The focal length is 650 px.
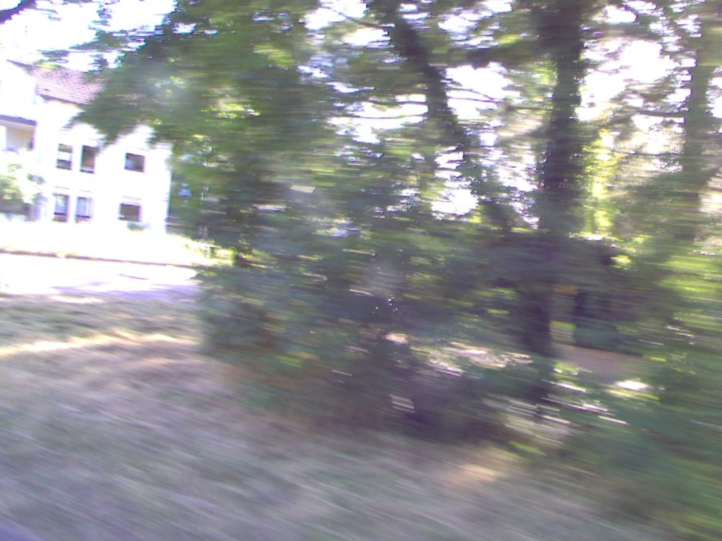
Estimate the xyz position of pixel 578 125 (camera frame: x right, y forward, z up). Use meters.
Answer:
(1.28, 3.70, 0.83)

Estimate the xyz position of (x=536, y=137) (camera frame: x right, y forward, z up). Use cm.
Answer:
(166, 600, 121)

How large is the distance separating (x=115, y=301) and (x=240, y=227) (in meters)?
6.05

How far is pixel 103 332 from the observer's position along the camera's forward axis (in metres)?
8.11

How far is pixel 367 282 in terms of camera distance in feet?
15.0

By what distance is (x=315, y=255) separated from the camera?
13.2ft

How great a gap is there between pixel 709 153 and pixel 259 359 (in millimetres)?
3283

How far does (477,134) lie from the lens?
6.56m

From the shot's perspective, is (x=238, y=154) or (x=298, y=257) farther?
(x=238, y=154)

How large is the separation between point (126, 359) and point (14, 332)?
4.96 feet

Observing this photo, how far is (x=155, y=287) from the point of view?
1568 centimetres

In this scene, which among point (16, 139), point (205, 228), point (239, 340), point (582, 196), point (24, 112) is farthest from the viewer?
point (16, 139)

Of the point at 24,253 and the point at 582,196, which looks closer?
the point at 582,196

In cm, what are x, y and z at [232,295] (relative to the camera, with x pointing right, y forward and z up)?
(-94, 512, -19)

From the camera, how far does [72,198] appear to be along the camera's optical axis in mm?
38357

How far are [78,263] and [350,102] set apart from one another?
61.0 feet

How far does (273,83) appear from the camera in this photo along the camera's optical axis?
448cm

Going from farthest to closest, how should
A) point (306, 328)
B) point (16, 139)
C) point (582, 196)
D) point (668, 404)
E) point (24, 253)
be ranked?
point (16, 139) > point (24, 253) > point (582, 196) > point (306, 328) > point (668, 404)

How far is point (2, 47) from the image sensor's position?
13.7m

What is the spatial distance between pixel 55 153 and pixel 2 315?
3182 cm

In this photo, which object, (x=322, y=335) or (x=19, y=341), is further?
(x=19, y=341)

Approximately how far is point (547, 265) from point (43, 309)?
280 inches

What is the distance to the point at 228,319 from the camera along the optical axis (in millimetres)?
4772
